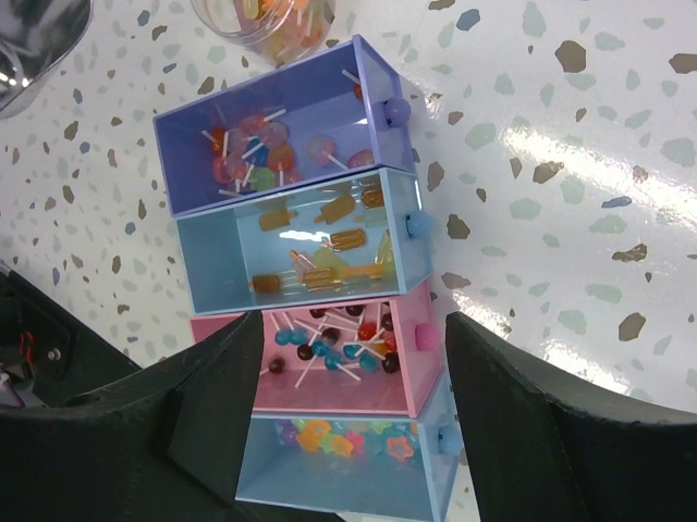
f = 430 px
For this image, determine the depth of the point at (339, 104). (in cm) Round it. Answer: 32 cm
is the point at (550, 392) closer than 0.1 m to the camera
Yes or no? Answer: yes
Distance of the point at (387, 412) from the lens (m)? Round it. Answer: 0.27 m
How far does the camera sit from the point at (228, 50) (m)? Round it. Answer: 0.36 m
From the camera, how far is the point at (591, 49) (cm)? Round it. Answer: 26 cm
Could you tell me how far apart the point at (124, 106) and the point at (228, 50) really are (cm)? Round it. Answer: 13 cm
